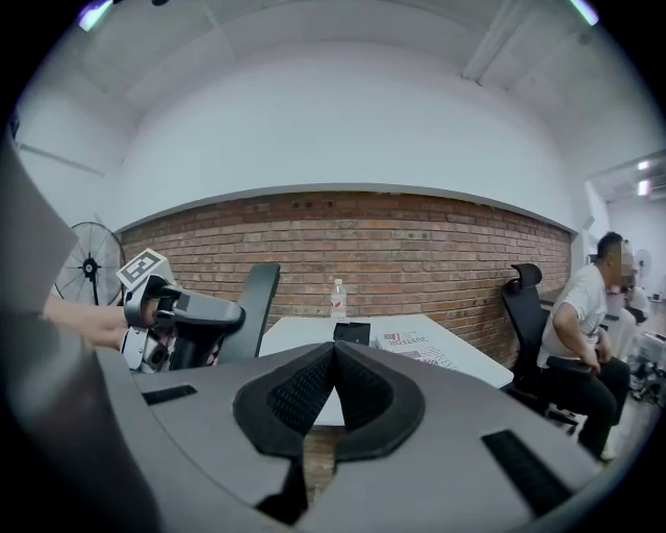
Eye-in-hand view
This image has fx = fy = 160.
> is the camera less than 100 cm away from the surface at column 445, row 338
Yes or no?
yes
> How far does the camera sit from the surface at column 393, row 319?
approximately 80.2 cm
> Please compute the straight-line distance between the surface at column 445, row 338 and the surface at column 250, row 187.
approximately 114.0 cm
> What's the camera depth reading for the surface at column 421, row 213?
approximately 82.9 cm
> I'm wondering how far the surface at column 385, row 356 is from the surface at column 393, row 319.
approximately 81.2 cm
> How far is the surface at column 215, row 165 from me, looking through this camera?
approximately 71.3 cm
